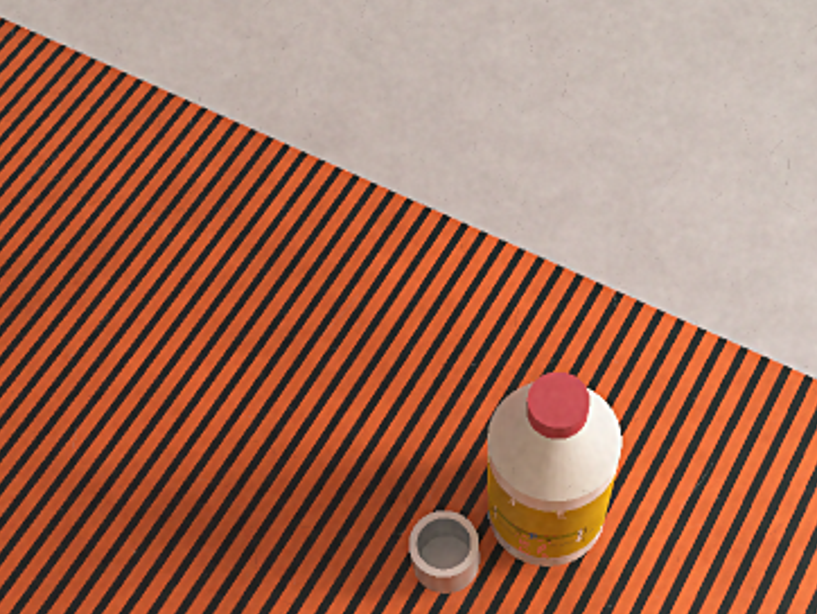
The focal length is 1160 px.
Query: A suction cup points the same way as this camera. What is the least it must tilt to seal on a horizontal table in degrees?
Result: 31 degrees
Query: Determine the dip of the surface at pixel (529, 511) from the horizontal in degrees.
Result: 90 degrees
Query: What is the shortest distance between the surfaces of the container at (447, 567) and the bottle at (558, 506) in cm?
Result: 1.3 centimeters
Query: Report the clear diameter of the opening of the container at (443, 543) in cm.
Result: 3.1 centimeters
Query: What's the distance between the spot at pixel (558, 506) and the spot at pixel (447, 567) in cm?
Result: 11.1 centimeters
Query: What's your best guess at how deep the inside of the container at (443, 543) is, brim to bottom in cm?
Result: 2.9 centimeters
